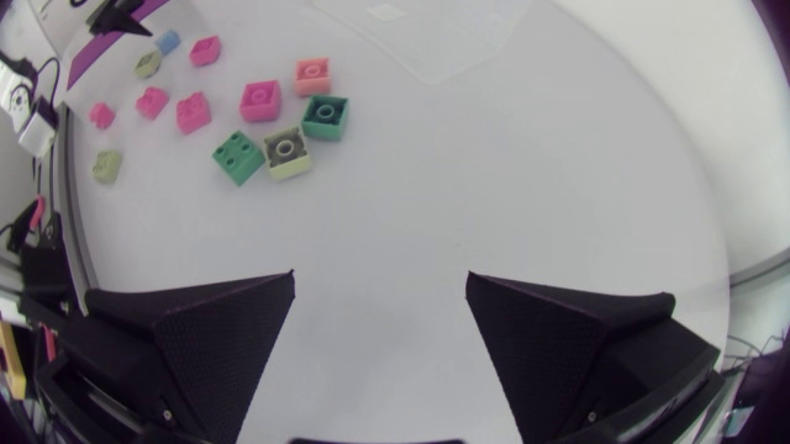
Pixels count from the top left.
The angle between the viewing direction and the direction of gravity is 19 degrees.
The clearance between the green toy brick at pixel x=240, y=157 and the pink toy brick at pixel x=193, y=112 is 5 cm.
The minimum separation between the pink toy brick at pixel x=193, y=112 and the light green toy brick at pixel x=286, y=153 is 8 cm.
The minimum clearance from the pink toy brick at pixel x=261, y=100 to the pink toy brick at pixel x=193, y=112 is 4 cm.
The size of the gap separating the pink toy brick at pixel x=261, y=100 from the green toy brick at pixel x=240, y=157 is 2 cm.
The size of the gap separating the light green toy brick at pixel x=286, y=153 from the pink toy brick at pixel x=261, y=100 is 3 cm.
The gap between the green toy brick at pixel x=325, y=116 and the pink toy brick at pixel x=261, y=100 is 3 cm.
